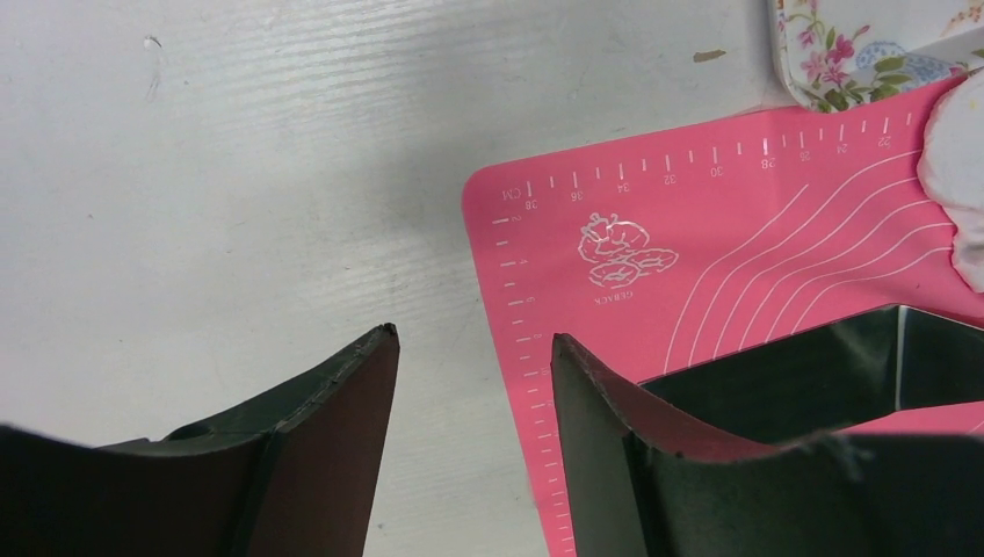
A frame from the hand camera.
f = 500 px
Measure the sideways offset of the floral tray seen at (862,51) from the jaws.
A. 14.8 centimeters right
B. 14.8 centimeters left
A.
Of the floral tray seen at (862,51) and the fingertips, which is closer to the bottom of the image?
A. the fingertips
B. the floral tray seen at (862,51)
A.
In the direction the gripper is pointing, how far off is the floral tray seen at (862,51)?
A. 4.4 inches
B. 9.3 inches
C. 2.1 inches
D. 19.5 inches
A.
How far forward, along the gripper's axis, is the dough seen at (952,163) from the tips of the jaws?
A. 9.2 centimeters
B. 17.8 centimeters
A.
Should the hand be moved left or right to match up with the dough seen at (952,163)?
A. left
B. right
B.
